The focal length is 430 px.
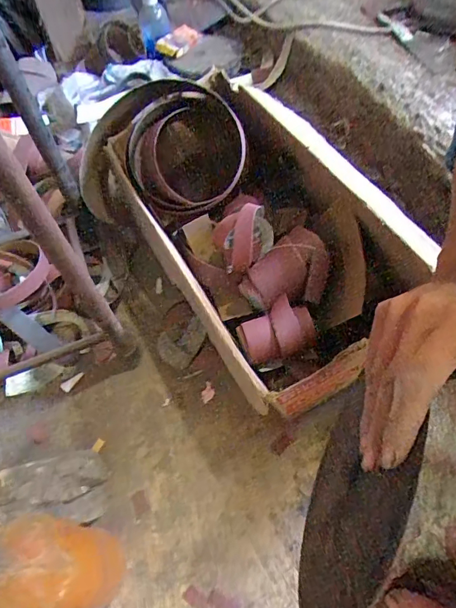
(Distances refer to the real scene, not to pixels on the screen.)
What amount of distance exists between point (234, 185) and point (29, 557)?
50.3 cm

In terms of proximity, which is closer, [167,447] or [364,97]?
[167,447]

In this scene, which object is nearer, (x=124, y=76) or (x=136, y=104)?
(x=136, y=104)

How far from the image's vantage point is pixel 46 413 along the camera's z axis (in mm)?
618

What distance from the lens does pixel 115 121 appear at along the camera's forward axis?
2.318 feet

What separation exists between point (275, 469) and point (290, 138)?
1.510 feet

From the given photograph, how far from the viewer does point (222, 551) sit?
0.512 metres

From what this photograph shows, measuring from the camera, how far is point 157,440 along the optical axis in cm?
59.0

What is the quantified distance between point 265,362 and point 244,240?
16.8cm

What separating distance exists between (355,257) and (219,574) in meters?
0.418

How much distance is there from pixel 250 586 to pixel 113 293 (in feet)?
1.483

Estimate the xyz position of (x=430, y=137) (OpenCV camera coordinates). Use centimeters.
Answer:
(33.9, -27.9, 72.9)

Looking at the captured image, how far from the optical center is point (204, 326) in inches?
25.83

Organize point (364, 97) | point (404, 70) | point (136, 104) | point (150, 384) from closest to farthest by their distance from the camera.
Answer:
point (150, 384) < point (136, 104) < point (364, 97) < point (404, 70)

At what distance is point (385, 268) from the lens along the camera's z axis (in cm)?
54.7

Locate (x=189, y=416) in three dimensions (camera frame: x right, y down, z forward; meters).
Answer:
(-0.054, 0.155, 0.603)

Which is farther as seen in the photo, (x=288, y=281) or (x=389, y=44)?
(x=389, y=44)

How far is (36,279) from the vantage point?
64.1 cm

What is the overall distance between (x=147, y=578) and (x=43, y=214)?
42.0 centimetres

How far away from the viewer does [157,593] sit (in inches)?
19.44

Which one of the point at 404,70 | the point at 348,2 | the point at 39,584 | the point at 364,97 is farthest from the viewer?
the point at 348,2

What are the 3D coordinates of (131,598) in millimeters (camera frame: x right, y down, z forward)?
(-109, 334, 493)

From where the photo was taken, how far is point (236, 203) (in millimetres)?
637
